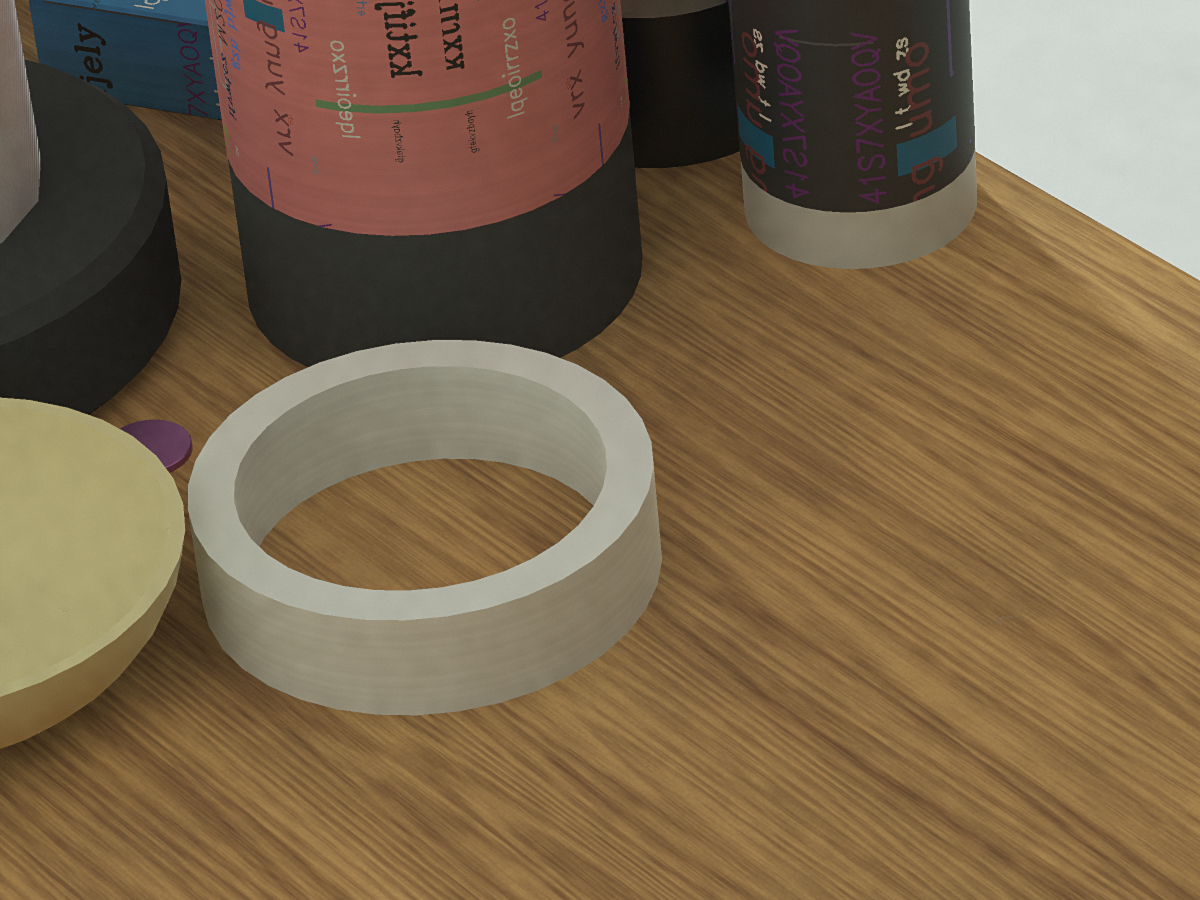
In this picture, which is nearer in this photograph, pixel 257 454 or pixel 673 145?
pixel 257 454

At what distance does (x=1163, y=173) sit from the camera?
8.219ft

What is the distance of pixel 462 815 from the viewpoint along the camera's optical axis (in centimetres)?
103.2

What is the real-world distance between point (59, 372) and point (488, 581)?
0.425 ft

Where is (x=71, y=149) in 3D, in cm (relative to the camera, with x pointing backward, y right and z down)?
(-117.1, -11.6, -6.6)

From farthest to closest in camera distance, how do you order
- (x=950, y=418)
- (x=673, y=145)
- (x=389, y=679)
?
(x=673, y=145)
(x=950, y=418)
(x=389, y=679)

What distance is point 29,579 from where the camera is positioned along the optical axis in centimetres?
109.6

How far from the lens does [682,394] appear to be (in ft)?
3.736

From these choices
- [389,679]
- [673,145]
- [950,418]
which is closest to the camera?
[389,679]

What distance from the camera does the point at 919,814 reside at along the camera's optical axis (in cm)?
102.2

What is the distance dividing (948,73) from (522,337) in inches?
4.27

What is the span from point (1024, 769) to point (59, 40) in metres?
0.338

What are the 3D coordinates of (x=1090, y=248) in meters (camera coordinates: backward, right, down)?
(-1.171, 0.108, -0.044)

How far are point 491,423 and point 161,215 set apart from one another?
93 mm

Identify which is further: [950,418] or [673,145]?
[673,145]

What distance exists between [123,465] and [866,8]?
18.7cm

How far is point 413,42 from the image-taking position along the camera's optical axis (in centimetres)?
109.6

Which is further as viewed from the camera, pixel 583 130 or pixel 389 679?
pixel 583 130

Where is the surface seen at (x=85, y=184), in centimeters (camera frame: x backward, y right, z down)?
(-115.9, -11.2, -5.8)

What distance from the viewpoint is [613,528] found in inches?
41.84

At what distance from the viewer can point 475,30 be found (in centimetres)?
109.7

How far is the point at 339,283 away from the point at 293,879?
165 millimetres

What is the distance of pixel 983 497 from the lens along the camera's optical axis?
1101 mm
